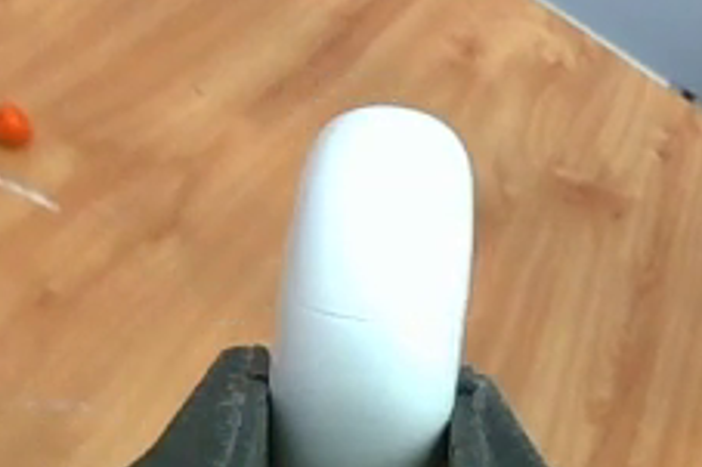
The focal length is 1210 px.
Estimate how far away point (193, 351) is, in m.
0.400
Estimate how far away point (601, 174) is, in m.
0.605
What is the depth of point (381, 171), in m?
0.128
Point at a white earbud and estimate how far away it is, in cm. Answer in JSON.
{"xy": [381, 239], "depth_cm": 12.3}
